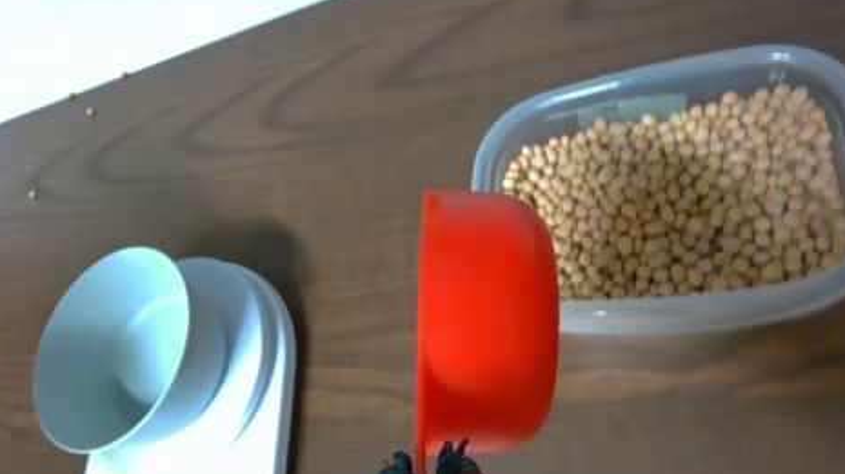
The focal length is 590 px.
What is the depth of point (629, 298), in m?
0.235
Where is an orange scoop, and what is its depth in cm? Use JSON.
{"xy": [487, 293], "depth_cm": 9.6}
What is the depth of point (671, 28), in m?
0.349
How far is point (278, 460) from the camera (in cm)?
33.7
